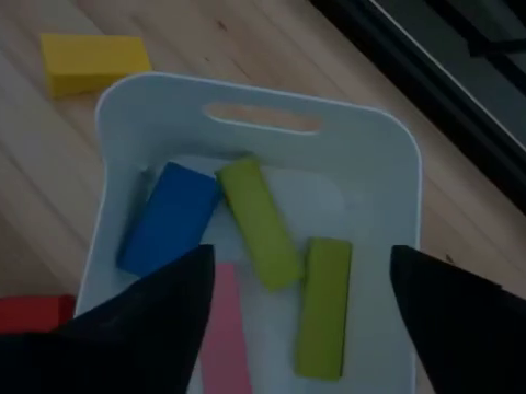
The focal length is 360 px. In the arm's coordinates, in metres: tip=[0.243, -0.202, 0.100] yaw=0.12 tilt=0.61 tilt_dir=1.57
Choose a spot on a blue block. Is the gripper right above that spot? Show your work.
Blue block: pixel (164, 235)
Spot straight below the gripper: (277, 272)
Offset right in the picture ≈ -0.059 m
Offset up in the picture ≈ 0.017 m
Picture right, in the arm's axes = (cos(yaw), sin(yaw)) = (cos(0.12), sin(0.12)) = (0.993, 0.120)
Picture up, in the arm's axes = (-sin(yaw), cos(yaw)) = (-0.120, 0.993)
Move = offset right × picture right + offset up × picture up = -0.059 × (0.993, 0.120) + 0.017 × (-0.120, 0.993) = (-0.061, 0.010) m
New position = tip + move = (0.243, -0.202) + (-0.061, 0.010) = (0.182, -0.192) m
Length of the move = √((-0.061)² + 0.010²) = 0.062 m
Lined up (within 0.02 m)? 0.062 ≥ 0.02, so no
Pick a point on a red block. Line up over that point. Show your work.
Red block: pixel (13, 315)
Spot straight below the gripper: (277, 272)
Offset right in the picture ≈ -0.137 m
Offset up in the picture ≈ -0.024 m
Picture right, in the arm's axes = (cos(yaw), sin(yaw)) = (cos(0.12), sin(0.12)) = (0.993, 0.120)
Picture up, in the arm's axes = (-sin(yaw), cos(yaw)) = (-0.120, 0.993)
Move = offset right × picture right + offset up × picture up = -0.137 × (0.993, 0.120) + (-0.024) × (-0.120, 0.993) = (-0.133, -0.040) m
New position = tip + move = (0.243, -0.202) + (-0.133, -0.040) = (0.110, -0.242) m
Length of the move = √((-0.133)² + (-0.040)²) = 0.139 m
Lined up to begin with (within 0.02 m)? 0.139 ≥ 0.02, so no
